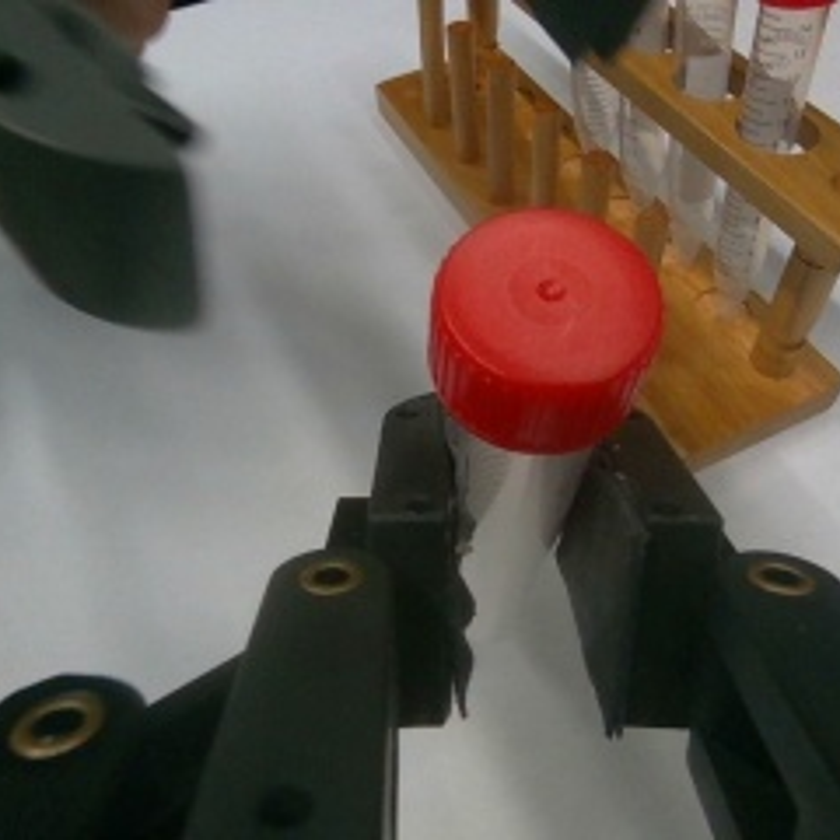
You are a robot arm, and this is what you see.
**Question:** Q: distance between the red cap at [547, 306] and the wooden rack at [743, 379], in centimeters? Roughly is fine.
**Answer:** About 22cm

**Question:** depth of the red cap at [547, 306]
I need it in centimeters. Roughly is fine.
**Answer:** About 5cm

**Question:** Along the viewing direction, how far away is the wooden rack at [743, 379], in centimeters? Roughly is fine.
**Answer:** About 25cm

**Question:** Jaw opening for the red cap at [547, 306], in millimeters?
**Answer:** About 16mm

